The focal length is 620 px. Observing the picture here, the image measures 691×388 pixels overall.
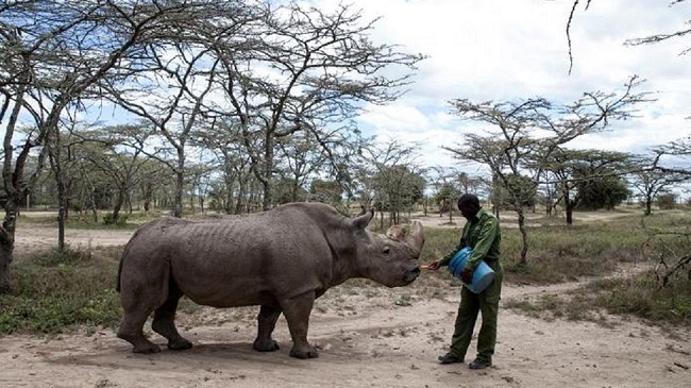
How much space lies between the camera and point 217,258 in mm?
6438

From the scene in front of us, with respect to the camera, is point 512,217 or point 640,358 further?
point 512,217

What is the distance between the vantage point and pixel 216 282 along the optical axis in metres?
6.46

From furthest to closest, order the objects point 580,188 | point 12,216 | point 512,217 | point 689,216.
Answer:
point 512,217
point 689,216
point 580,188
point 12,216

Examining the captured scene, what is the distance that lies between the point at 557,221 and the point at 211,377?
36.4 meters

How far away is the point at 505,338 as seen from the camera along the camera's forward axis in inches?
334

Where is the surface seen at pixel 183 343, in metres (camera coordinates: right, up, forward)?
(-1.79, -1.66, 6.82)

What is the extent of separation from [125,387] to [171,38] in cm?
503

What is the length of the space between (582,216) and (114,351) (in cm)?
4742

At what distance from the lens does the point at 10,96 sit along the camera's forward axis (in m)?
9.27

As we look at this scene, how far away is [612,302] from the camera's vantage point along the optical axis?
34.9 feet

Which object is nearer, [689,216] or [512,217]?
[689,216]

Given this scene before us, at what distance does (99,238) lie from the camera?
73.4 feet

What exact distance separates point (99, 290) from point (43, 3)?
454 cm

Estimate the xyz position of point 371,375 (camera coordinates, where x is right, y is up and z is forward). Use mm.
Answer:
(255, -1781, 6047)

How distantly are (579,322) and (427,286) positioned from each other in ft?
11.4

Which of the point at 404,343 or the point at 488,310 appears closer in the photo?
the point at 488,310

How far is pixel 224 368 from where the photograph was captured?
596 centimetres

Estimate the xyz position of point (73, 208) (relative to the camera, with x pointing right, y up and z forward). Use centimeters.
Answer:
(-2084, -114, 4734)

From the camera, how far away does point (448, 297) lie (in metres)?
11.6

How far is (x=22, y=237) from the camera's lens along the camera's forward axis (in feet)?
72.5

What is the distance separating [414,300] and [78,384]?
22.5ft

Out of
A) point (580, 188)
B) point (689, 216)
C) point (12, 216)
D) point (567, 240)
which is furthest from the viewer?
point (689, 216)
